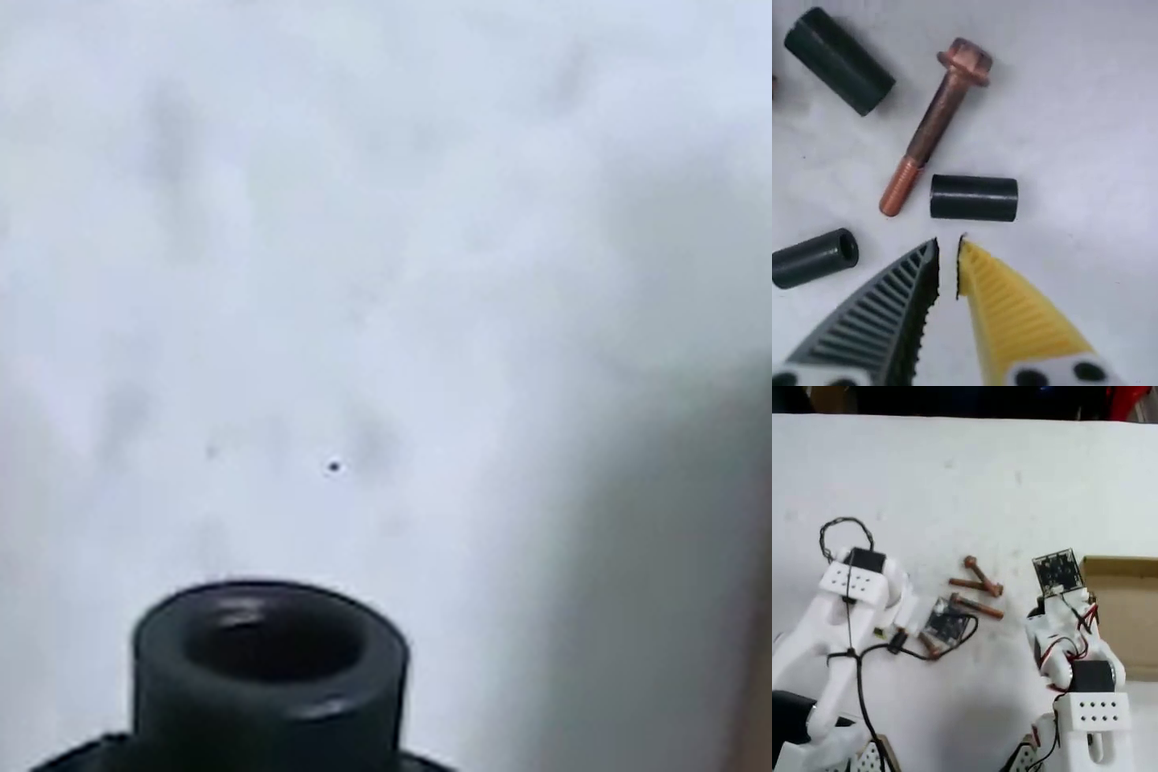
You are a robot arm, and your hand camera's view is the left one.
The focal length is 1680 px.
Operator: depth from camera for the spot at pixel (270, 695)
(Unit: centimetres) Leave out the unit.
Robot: 11.2
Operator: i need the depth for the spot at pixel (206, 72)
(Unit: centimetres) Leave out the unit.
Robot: 21.6
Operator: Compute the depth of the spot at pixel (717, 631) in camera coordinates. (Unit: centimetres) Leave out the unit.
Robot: 20.4
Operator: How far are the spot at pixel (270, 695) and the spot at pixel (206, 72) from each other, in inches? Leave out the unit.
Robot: 4.8
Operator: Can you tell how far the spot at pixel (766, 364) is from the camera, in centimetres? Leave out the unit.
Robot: 21.8
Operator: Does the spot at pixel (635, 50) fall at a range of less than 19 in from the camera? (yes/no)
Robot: yes
